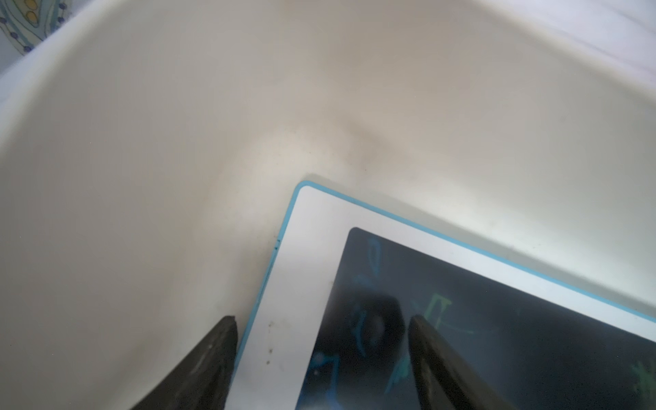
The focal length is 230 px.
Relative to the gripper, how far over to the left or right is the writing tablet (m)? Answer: 0.112 to the right
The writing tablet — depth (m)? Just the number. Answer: 0.110
